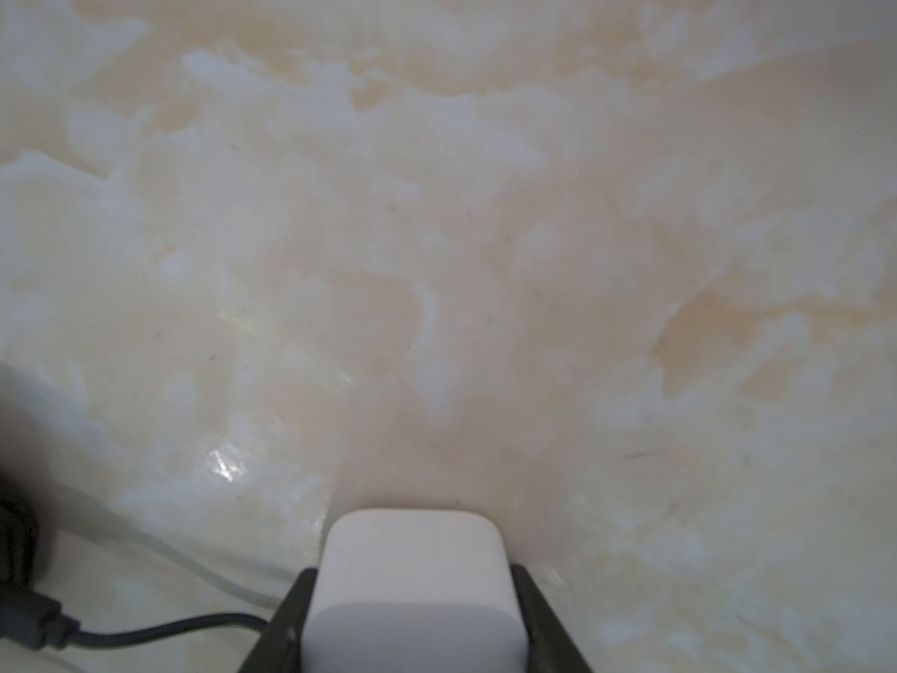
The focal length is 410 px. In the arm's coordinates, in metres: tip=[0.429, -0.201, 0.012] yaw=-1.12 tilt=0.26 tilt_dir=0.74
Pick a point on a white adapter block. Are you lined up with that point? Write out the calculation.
White adapter block: pixel (411, 611)
Where the gripper would land: (415, 591)
Offset right in the picture ≈ 0.002 m
Offset up in the picture ≈ 0.017 m (measured parallel to the ground, though from here the point appears below the landing spot)
Picture right, in the arm's axes = (cos(yaw), sin(yaw)) = (cos(-1.12), sin(-1.12)) = (0.436, -0.900)
Picture up, in the arm's axes = (-sin(yaw), cos(yaw)) = (0.900, 0.436)
Move = offset right · picture right + offset up · picture up = 0.002 · (0.436, -0.900) + 0.017 · (0.900, 0.436) = (0.016, 0.006) m
Goal = tip + move = (0.429, -0.201) + (0.016, 0.006) = (0.445, -0.195) m
Length of the move = √(0.016² + 0.006²) = 0.017 m
Lined up (within 0.02 m)? 0.017 < 0.02, so yes
